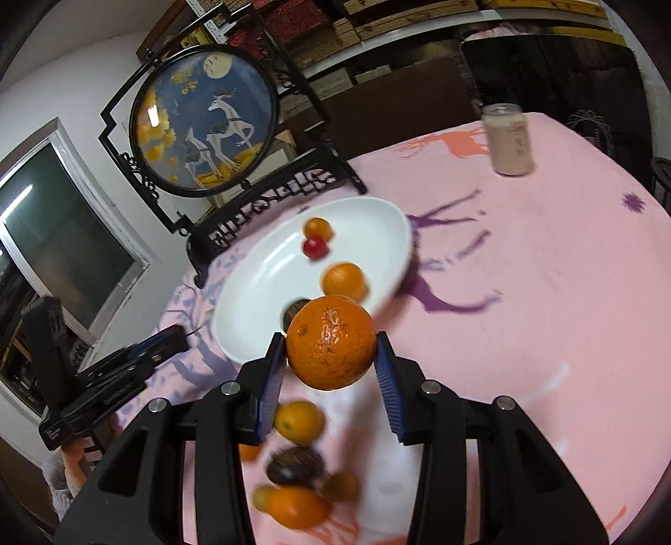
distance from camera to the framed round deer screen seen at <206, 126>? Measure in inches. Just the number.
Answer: 14.9
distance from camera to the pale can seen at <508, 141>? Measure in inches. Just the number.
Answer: 9.1
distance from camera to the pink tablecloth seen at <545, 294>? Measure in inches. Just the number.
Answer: 6.0
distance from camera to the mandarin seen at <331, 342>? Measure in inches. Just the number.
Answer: 4.0
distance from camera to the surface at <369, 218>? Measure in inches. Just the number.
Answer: 12.6
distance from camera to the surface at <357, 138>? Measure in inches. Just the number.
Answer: 40.6
